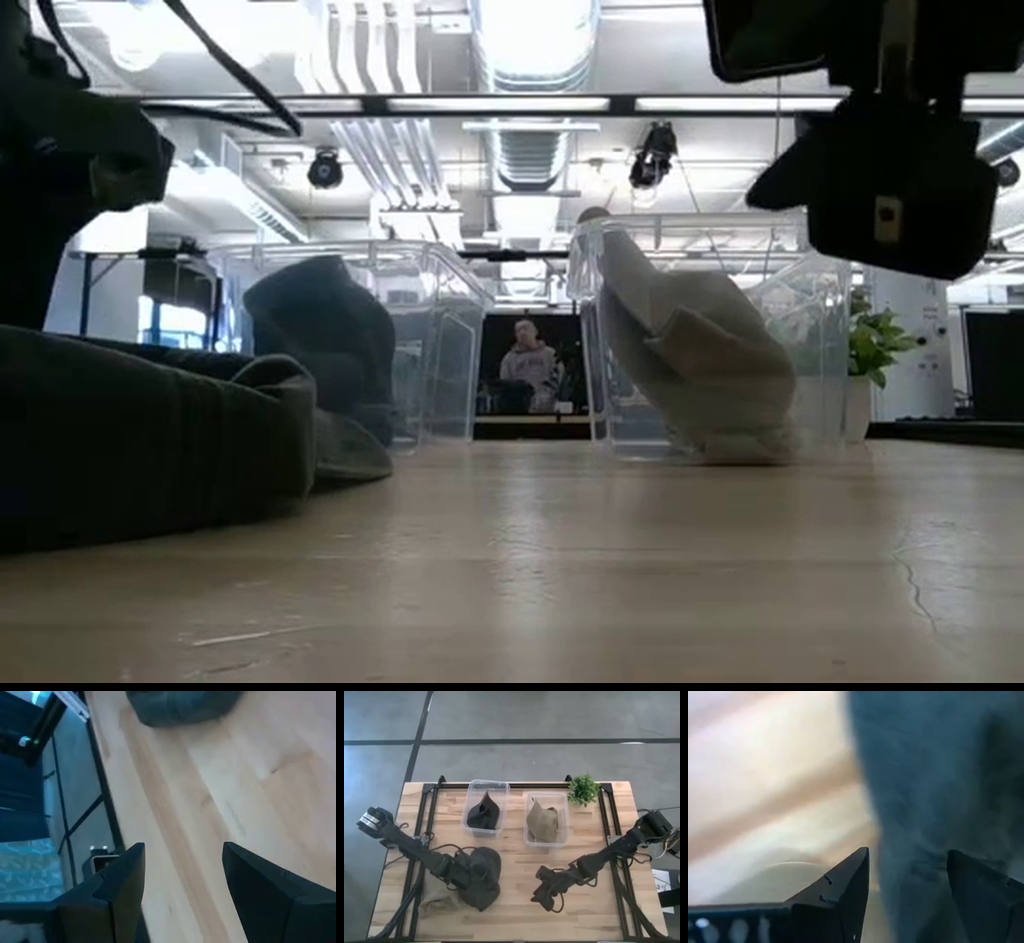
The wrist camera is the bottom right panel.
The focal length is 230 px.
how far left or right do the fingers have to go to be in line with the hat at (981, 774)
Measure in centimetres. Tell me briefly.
Roughly 5.3 centimetres right.

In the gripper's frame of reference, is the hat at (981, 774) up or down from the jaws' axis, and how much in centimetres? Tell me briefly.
About 3.0 centimetres up.

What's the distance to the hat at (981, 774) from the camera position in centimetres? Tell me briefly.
15.9 centimetres, roughly.

